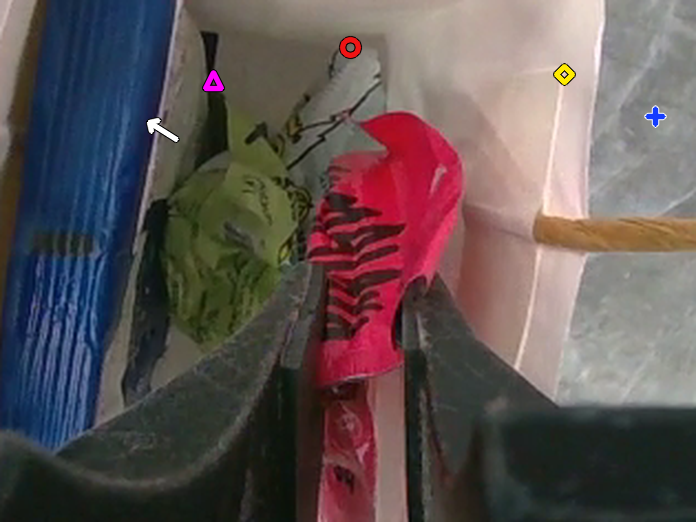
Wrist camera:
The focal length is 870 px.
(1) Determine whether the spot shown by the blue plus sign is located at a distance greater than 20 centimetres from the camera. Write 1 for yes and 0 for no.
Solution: 1
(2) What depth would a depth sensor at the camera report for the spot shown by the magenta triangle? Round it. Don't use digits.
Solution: thirty-one centimetres
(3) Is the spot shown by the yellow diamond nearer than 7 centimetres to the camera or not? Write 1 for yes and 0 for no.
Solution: 0
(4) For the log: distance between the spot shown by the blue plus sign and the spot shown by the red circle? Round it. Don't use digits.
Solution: sixteen centimetres
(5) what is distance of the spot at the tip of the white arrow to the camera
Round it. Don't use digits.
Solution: fifteen centimetres
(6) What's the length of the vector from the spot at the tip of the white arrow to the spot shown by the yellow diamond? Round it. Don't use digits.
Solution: seven centimetres
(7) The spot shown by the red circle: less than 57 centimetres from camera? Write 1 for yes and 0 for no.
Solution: 1
